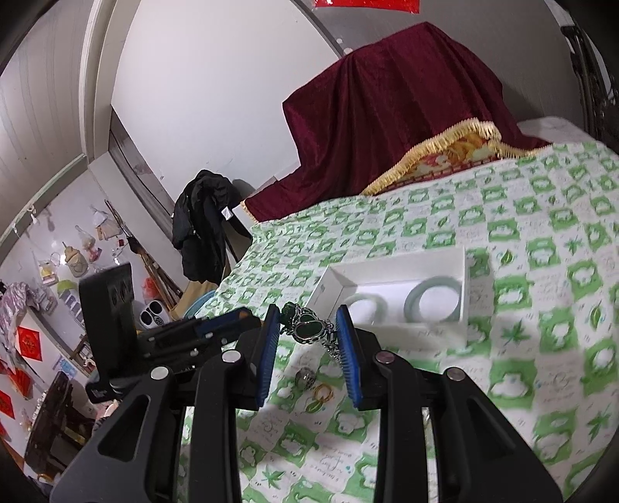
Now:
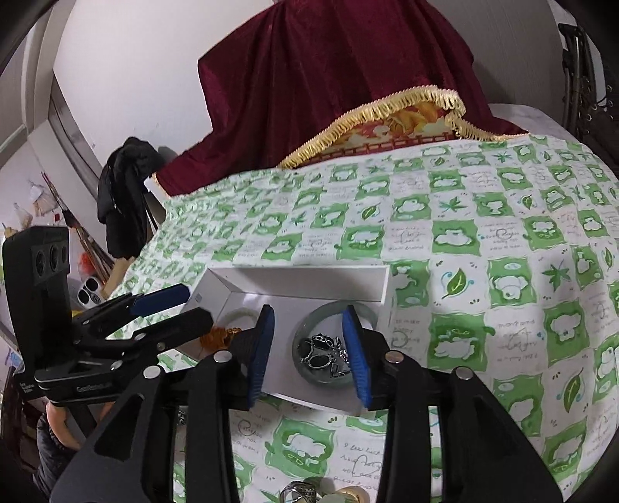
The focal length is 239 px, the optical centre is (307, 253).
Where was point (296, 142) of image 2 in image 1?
[376, 173]
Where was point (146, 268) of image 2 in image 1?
[243, 281]
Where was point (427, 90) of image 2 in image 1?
[471, 123]
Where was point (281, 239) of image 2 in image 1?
[379, 246]
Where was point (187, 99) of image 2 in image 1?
[261, 136]
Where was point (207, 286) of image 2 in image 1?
[327, 281]
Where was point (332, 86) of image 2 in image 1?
[402, 126]
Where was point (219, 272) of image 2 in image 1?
[338, 269]
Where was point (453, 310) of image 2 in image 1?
[506, 274]
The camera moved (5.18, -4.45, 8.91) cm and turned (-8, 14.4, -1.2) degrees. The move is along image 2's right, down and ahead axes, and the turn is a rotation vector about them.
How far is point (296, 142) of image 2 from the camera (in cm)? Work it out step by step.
Same point in image 1: (376, 173)
Lens distortion: too large to triangulate
Estimated depth ≈ 39.6 cm
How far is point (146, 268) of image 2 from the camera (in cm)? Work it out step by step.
Same point in image 1: (243, 281)
Lens distortion: too large to triangulate
Estimated depth ≈ 42.8 cm
